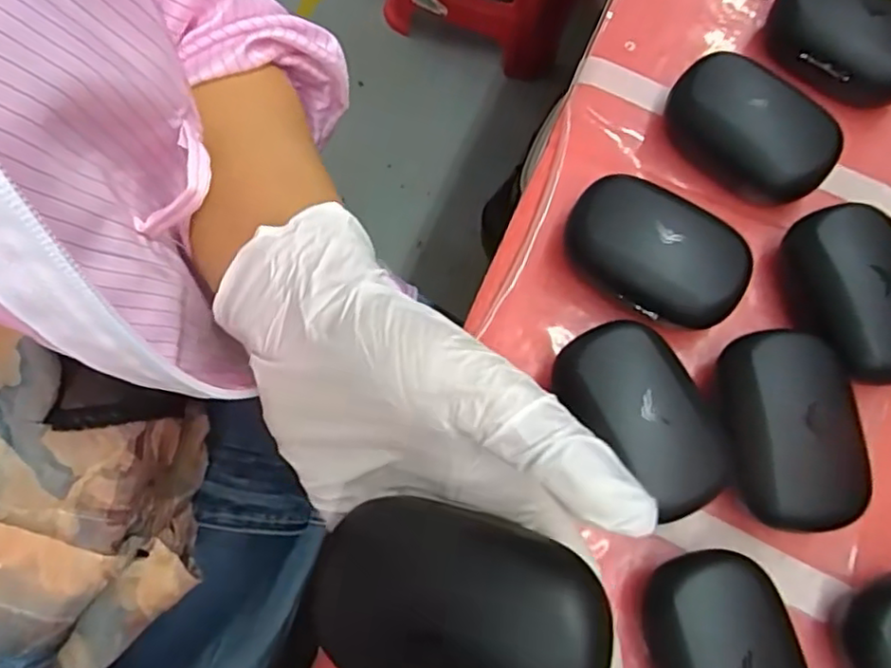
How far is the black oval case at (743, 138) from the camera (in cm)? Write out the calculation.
Edge pixels: (680, 76), (825, 178)
Real size ~ 9.1 cm
Size in pixels = sqrt((825 - 680)**2 + (178 - 76)**2) = 177 px
Focal length ~ 640 px
Depth = focal length * real size / size in pixels = 640 * 9.1 / 177 = 32.9 cm
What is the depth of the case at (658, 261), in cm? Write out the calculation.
Edge pixels: (576, 201), (740, 300)
Real size ~ 9.2 cm
Size in pixels = sqrt((740 - 576)**2 + (300 - 201)**2) = 192 px
Depth = focal length * real size / size in pixels = 640 * 9.2 / 192 = 30.7 cm
